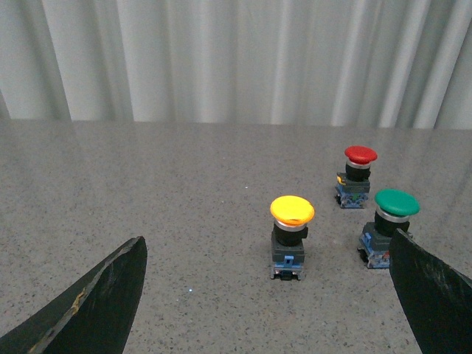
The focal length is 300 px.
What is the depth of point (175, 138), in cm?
60.6
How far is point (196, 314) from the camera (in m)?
0.249
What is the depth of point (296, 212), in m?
0.255
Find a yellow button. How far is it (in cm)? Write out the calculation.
Location: (292, 210)
Edges: (271, 210), (314, 210)
Size in the image = 314 − 271 = 43 px
Actual size ≈ 3.8 cm
Depth = focal length × actual size ÷ size in the image = 300 × 3.8 ÷ 43 = 26.5 cm
